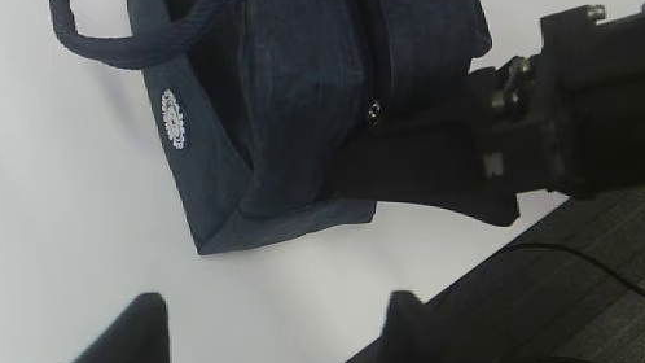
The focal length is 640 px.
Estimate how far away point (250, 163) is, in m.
0.291
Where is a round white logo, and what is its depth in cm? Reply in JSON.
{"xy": [174, 116], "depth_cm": 37.5}
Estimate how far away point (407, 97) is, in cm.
27.5
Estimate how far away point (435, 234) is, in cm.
43.6
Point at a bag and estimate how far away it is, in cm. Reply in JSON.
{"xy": [303, 9], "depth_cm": 26.0}
